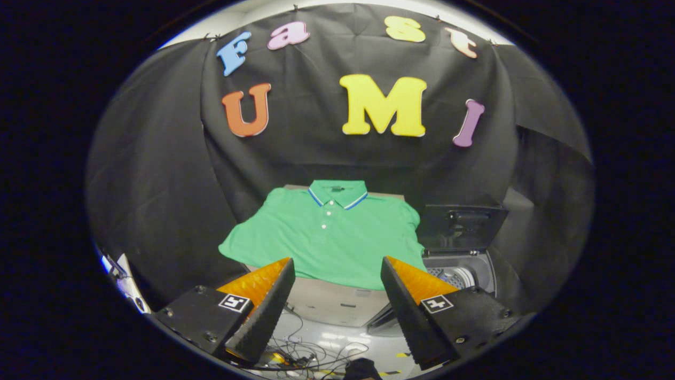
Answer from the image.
1. Point column 457, row 101 — depth?
A: 0.239m
B: 0.111m
C: 0.514m
C
2. Which one is closer to the lens, point column 225, row 186 or point column 320, row 221, in this image?
A: point column 320, row 221
B: point column 225, row 186
A
3. Tell me the distance between the camera and point column 417, row 257.
A: 0.253m
B: 0.115m
A
4. Depth reading at point column 254, row 277?
A: 0.158m
B: 0.097m
B
